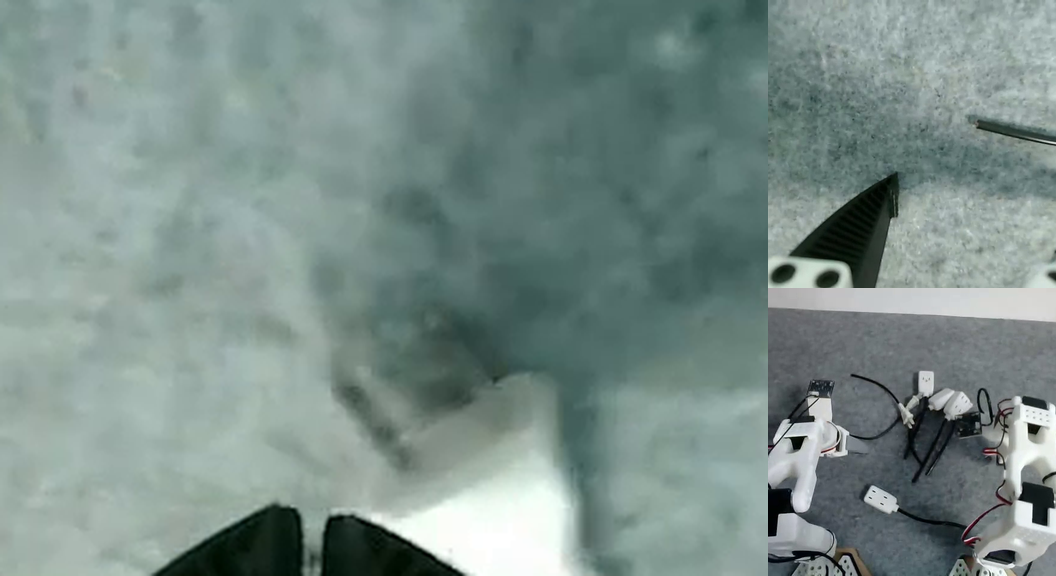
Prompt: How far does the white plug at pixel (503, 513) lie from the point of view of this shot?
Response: 0.141 m

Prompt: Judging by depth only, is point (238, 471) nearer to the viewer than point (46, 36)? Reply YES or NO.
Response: NO

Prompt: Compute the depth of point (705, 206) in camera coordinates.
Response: 0.128 m

